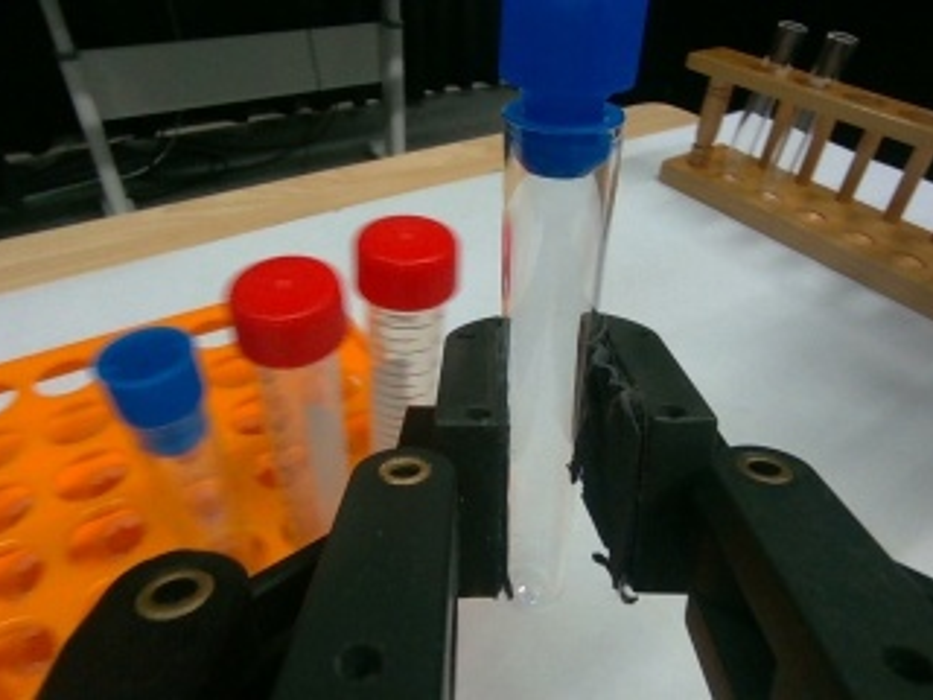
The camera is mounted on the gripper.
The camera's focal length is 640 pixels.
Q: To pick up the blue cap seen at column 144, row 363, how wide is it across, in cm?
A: 1.4
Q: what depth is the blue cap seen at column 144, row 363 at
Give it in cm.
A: 10.6
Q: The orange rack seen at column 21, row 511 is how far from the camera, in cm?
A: 15.9
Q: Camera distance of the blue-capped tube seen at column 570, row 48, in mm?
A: 54
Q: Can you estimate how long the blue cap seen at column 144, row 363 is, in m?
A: 0.023
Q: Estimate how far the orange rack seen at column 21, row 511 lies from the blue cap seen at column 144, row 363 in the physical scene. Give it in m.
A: 0.089
